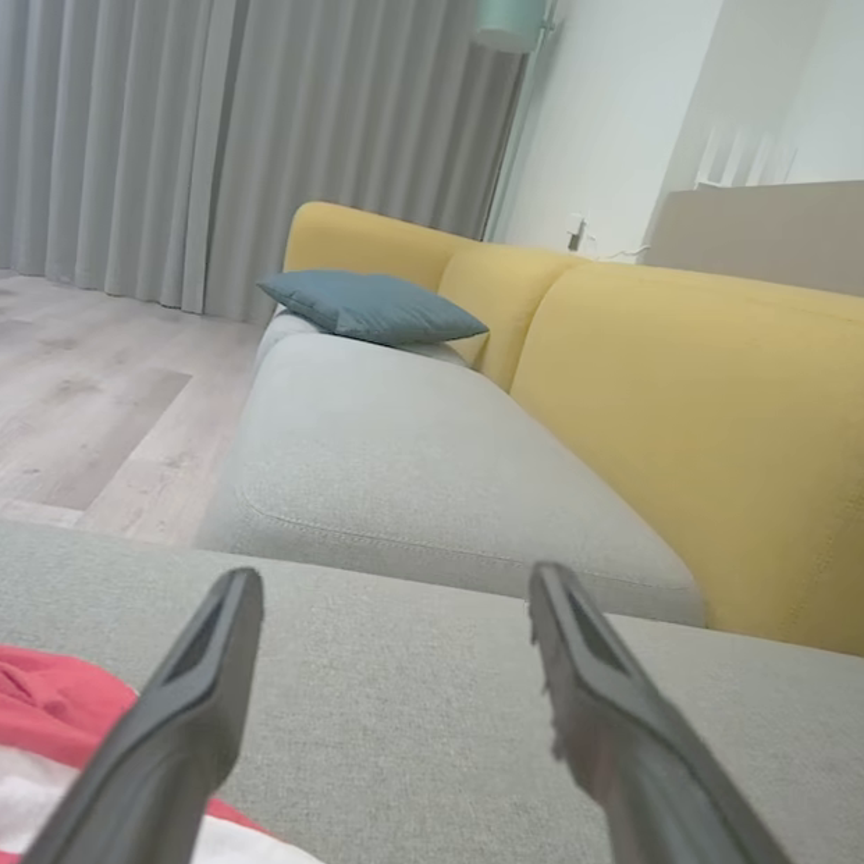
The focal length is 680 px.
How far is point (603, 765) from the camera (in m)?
0.079
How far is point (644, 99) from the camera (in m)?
1.964
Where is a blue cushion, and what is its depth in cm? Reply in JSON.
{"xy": [369, 308], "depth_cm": 170.4}
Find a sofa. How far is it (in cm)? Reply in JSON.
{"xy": [434, 477], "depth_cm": 78.0}
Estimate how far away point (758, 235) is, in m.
1.369
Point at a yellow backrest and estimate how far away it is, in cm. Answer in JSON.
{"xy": [753, 430], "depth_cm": 80.0}
